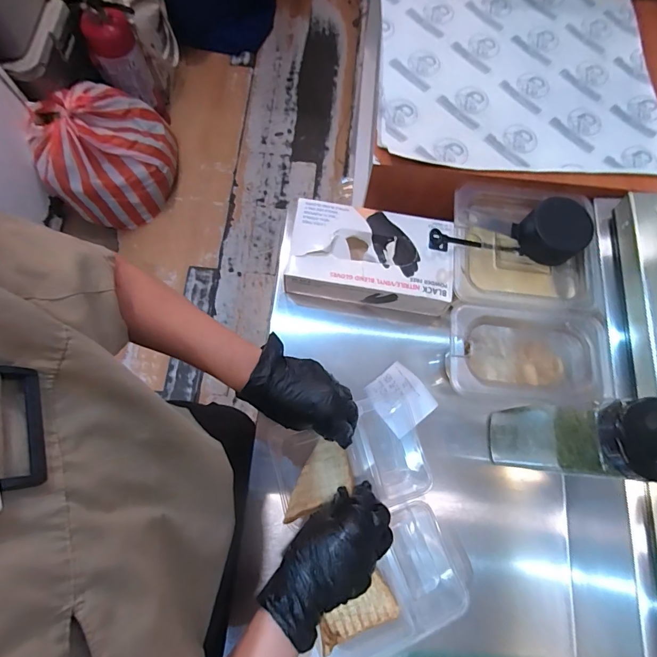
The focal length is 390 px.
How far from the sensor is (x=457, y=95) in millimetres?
501

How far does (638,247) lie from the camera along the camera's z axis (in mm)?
420

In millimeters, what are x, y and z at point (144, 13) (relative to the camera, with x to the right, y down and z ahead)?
(-605, -1036, 1287)

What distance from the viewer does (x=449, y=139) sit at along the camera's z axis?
0.48 metres

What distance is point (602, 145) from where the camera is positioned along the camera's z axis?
0.48 meters

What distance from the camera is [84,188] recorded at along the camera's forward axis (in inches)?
49.83

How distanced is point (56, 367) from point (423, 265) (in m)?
0.40

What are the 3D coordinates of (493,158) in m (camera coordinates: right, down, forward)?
(0.200, -0.206, 0.474)

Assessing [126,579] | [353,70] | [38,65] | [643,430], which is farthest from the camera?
[353,70]

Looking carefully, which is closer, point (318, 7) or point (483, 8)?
point (483, 8)

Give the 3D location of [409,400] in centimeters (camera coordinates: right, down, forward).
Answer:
(10.4, 9.2, 50.2)

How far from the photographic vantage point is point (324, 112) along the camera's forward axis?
1664 millimetres

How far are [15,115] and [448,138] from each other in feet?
4.37

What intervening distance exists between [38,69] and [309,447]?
139.6 centimetres

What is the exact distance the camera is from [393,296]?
495 mm

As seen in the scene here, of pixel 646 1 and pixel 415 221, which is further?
pixel 646 1

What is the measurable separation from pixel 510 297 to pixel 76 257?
43.1cm

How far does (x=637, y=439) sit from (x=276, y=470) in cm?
35.9

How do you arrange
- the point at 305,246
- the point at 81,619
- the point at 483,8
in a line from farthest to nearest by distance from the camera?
1. the point at 483,8
2. the point at 305,246
3. the point at 81,619

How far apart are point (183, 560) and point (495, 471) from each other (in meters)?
0.43

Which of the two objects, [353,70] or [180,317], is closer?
[180,317]

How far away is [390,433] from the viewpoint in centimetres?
49.7

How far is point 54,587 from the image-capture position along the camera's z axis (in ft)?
0.56
